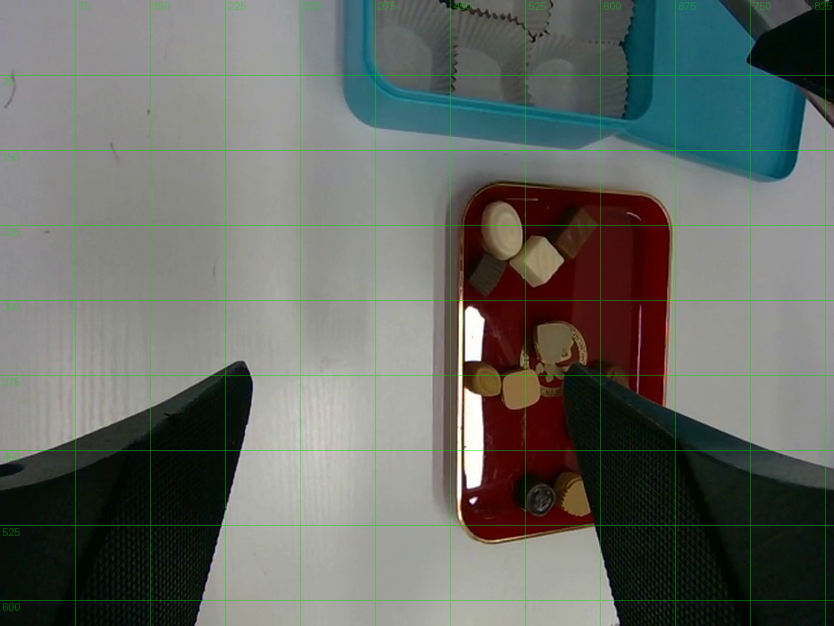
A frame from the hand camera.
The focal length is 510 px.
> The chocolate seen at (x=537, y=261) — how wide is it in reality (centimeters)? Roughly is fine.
That'd be about 3 cm.
